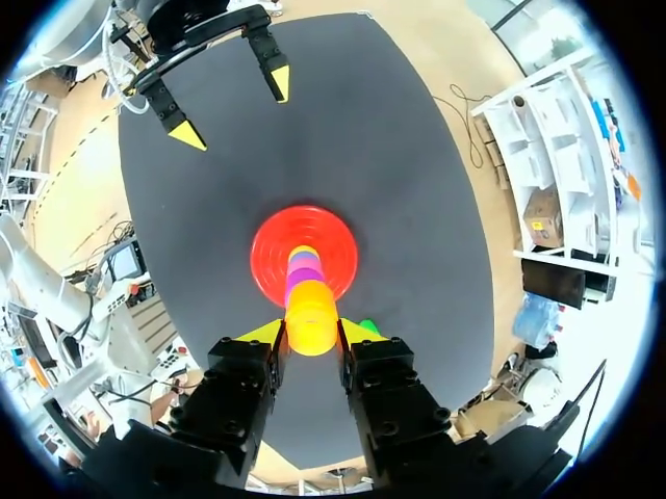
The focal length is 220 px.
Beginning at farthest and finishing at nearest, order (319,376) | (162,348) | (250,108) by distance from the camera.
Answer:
(162,348)
(319,376)
(250,108)

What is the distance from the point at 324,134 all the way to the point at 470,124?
52.92 inches

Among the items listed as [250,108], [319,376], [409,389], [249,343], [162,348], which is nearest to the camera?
[409,389]

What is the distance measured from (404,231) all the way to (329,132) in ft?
0.695

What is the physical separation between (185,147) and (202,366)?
1.438 feet

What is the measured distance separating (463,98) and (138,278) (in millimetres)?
2125

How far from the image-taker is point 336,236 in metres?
0.332

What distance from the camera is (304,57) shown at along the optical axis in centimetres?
31.3

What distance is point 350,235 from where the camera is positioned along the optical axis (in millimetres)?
334

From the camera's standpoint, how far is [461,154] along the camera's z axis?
1.053m

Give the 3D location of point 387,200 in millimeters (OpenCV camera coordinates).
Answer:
(113, -72, 355)

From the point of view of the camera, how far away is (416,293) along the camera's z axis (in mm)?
375

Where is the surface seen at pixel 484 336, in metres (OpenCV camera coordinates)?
(0.413, 0.235, 0.402)

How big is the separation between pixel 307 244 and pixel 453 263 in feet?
0.937

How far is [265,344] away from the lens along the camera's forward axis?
0.281 feet

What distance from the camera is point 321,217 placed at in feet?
1.078

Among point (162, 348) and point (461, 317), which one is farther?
point (162, 348)

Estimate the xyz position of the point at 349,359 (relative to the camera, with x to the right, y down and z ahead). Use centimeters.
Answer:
(1.2, 4.9, 8.3)

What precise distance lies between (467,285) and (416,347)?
0.555 feet

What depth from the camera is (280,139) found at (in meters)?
0.333

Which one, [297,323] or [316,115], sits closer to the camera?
[297,323]

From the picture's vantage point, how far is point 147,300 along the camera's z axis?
482 mm

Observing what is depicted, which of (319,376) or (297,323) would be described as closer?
(297,323)
